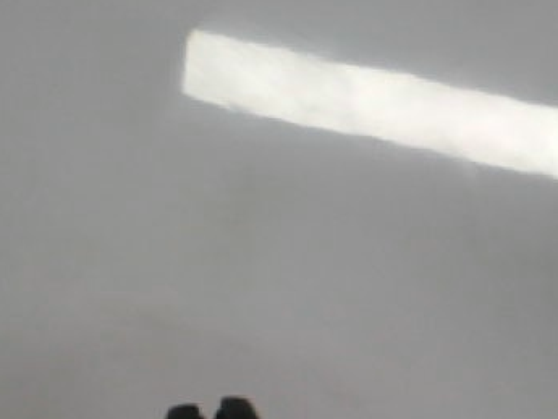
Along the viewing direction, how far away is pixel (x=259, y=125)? ~8 inches
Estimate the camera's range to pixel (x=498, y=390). ~8 inches
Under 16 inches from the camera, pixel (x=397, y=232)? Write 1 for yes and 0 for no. 1
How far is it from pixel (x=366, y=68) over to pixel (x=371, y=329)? ~3 inches
